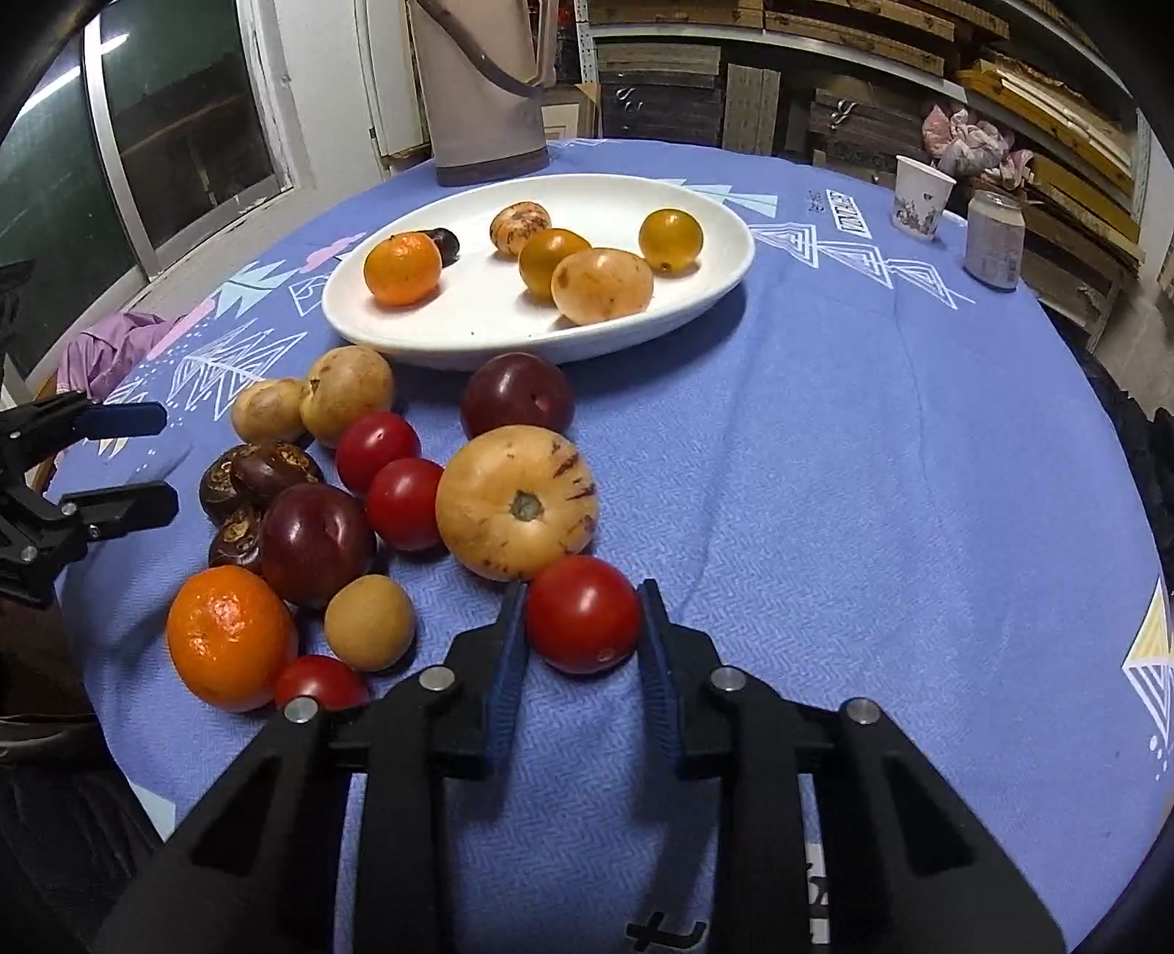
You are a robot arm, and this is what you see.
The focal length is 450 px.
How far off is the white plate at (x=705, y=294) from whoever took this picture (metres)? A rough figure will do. 0.17 metres
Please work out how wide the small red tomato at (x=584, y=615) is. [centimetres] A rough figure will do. 3 centimetres
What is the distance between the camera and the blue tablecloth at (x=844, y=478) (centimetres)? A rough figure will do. 15 centimetres
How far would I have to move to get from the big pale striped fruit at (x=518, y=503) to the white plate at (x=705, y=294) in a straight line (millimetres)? 118 millimetres
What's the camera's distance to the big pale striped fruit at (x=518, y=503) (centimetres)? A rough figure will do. 12 centimetres
